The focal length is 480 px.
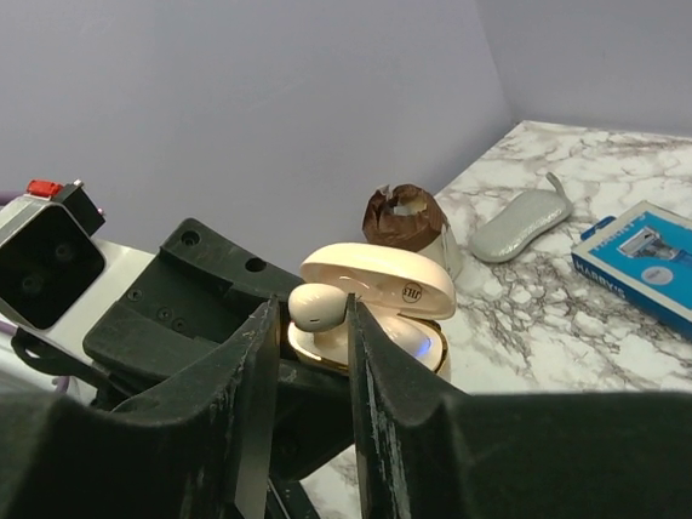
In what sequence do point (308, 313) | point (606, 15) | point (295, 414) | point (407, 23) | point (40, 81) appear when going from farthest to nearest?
1. point (407, 23)
2. point (606, 15)
3. point (40, 81)
4. point (295, 414)
5. point (308, 313)

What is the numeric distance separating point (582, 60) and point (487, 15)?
0.187 m

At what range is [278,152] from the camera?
2.430 ft

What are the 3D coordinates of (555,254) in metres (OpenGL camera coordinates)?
(0.280, 0.007, -0.641)

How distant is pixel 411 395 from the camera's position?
0.258 ft

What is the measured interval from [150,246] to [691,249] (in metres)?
0.682

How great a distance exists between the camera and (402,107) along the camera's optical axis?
82.4 centimetres

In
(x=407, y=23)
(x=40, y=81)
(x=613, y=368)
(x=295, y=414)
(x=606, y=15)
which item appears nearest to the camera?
(x=295, y=414)

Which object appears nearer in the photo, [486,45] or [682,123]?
[682,123]

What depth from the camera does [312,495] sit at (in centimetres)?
55.2

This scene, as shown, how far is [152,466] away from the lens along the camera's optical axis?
0.049m

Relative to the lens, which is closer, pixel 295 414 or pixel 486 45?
pixel 295 414

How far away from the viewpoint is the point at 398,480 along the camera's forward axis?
5.6 cm

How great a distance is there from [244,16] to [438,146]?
16.16 inches

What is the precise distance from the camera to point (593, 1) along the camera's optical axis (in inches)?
26.48

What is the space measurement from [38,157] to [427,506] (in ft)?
2.270

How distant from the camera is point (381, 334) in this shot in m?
0.115

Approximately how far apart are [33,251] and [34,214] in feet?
0.049

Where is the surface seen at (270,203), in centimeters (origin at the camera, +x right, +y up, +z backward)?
(-12.1, 9.1, -76.1)

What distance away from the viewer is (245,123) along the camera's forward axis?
27.64 inches

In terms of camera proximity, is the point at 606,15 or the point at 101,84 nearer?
the point at 101,84

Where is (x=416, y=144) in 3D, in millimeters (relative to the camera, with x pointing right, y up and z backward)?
(127, 207, -862)

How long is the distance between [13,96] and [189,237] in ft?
1.684
